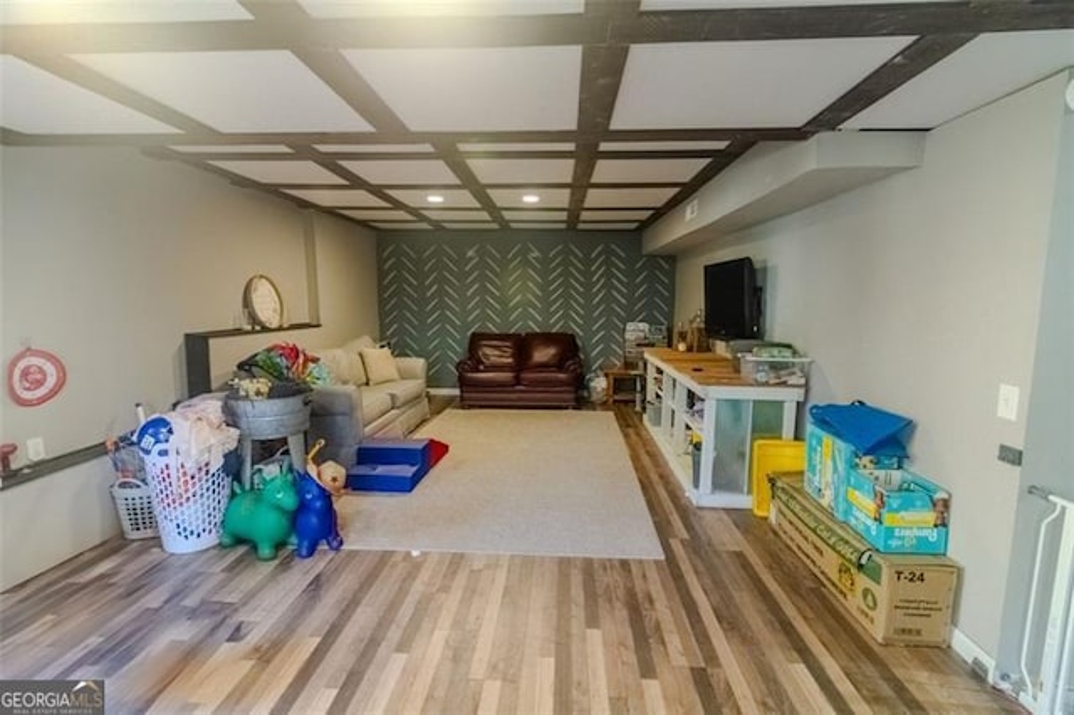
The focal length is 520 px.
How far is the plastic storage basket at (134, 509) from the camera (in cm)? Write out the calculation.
Opposite edges: (125, 478), (141, 539)
Physical span ≈ 36.0 cm
Span in the image = √((141 − 125)² + (539 − 478)²) = 63 px
Depth = focal length × physical span ÷ span in the image = 520 × 36.0 ÷ 63 = 297.1 cm
